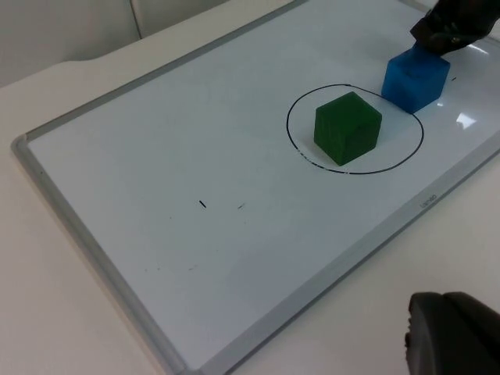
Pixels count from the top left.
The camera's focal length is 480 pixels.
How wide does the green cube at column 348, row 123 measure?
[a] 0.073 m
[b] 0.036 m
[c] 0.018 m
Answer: a
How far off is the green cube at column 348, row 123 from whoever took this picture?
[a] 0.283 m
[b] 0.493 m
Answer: b
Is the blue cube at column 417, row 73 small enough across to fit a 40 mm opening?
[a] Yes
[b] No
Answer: b
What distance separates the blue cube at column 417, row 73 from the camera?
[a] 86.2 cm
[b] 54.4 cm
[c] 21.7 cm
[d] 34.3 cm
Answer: b
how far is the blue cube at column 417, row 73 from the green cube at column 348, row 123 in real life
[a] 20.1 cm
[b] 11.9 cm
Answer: b
